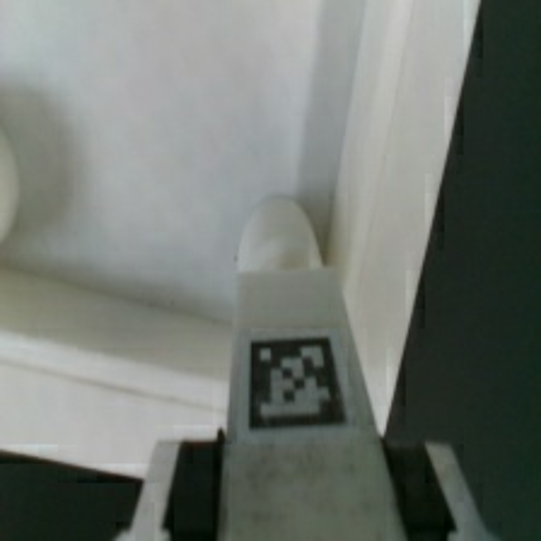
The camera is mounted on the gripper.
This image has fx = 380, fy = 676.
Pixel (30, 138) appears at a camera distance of 0.134 m.
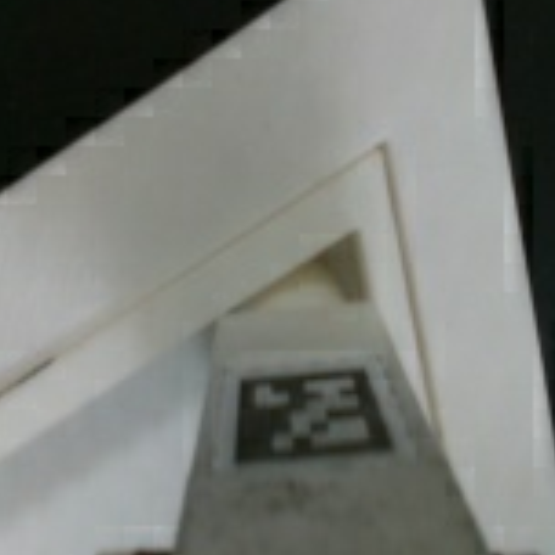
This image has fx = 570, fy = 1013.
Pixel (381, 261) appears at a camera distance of 0.108 m.
